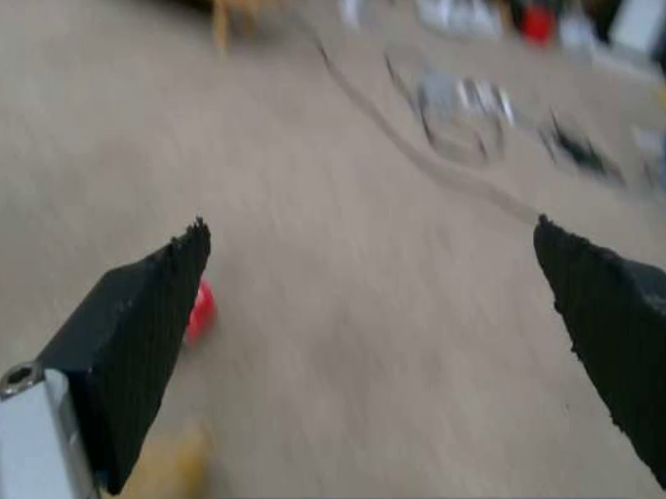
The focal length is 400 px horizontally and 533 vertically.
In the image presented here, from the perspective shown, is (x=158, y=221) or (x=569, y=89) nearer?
(x=158, y=221)

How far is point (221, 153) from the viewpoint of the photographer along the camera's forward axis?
0.970 metres

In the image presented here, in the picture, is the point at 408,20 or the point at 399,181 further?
the point at 408,20

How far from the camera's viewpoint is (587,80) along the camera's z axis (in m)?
2.219

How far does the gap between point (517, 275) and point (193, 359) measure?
67.8 centimetres

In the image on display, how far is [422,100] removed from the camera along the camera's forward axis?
4.740ft

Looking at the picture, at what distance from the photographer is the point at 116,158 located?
2.864 feet

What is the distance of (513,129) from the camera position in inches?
57.78

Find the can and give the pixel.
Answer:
(201, 310)

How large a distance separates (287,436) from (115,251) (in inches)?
15.62

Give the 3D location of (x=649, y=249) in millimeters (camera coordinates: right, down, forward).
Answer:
(868, 0, 1076)

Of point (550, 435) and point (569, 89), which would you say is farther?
point (569, 89)

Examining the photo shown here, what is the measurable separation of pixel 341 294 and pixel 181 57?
3.034 ft

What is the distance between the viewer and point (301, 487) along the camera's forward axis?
50.3 centimetres

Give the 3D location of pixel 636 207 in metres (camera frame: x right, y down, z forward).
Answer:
(0.963, -0.100, 1.241)

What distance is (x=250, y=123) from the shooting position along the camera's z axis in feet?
3.608

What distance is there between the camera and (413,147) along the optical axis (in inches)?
47.21

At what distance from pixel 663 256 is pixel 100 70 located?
63.48 inches
